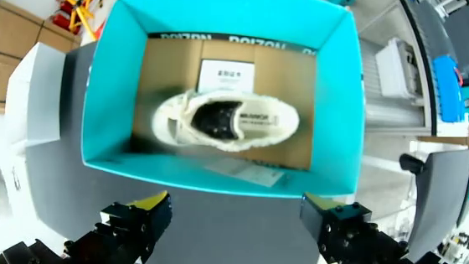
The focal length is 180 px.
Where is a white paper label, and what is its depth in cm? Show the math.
Position in the image: (219, 74)
Edge pixels: (199, 76), (254, 76)
Apparent size = 254 − 199 = 55 px
True size ≈ 10.9 cm
Depth = focal length × true size / apparent size = 180 × 10.9 / 55 = 35.7 cm
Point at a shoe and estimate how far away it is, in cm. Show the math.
Position in the image: (226, 120)
Edge pixels: (225, 90), (225, 151)
Apparent size = 151 − 90 = 61 px
True size ≈ 8.8 cm
Depth = focal length × true size / apparent size = 180 × 8.8 / 61 = 26.0 cm
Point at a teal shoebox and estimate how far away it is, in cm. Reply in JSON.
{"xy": [255, 14], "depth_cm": 25.1}
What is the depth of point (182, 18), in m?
0.27
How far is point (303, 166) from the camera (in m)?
0.34
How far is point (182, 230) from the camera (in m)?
0.35
